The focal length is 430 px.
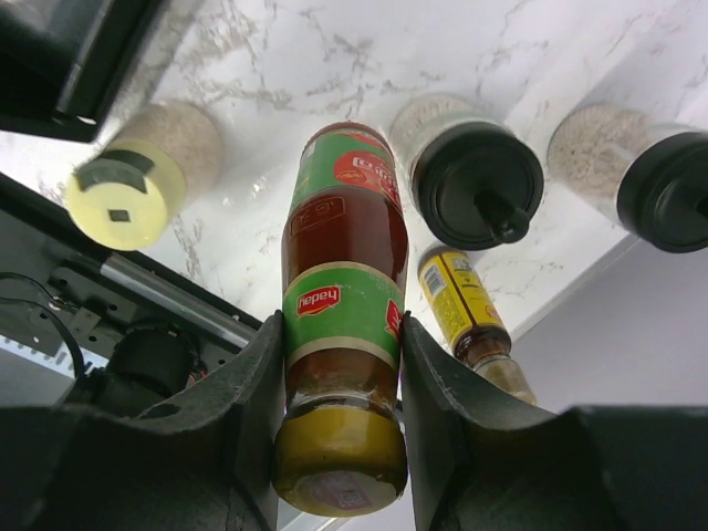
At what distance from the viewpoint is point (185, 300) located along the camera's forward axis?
365 mm

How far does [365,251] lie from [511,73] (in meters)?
0.216

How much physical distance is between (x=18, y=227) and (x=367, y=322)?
1.051 ft

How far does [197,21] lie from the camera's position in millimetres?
260

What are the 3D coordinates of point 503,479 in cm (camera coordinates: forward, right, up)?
(5.3, 1.9, -2.6)

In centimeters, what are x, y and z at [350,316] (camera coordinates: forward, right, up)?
(12.4, -0.1, -1.4)

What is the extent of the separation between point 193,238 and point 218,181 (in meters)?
0.052

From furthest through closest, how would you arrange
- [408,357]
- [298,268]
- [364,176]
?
[364,176] > [298,268] > [408,357]

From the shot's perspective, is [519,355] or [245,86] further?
[519,355]

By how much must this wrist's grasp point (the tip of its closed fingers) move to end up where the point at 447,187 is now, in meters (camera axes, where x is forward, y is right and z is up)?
(0.060, 0.048, 0.059)

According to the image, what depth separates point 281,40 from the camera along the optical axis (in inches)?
10.54

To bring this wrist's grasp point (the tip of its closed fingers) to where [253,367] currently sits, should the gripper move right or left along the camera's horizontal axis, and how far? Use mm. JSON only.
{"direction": "left", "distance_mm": 20}

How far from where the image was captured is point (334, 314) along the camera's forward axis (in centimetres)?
12.5

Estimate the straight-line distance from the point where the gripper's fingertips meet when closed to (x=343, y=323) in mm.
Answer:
27

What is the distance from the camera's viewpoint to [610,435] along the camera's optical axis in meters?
0.034

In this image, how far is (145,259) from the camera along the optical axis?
346 mm

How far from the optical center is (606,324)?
39.7cm

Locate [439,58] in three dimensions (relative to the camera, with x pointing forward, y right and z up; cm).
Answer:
(27.9, 5.7, 13.5)

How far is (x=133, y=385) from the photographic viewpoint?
27.5 centimetres

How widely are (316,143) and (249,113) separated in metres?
0.105

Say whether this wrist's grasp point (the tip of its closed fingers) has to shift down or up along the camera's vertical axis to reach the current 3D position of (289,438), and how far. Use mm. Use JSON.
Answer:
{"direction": "down", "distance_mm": 19}

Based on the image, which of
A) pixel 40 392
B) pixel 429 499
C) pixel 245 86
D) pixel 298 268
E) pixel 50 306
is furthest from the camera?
pixel 40 392

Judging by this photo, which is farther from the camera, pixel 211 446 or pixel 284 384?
pixel 284 384

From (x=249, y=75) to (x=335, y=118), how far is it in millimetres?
62

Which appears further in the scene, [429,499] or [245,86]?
[245,86]

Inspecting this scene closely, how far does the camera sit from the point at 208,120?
11.25 inches

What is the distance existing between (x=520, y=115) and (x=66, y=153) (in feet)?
1.031
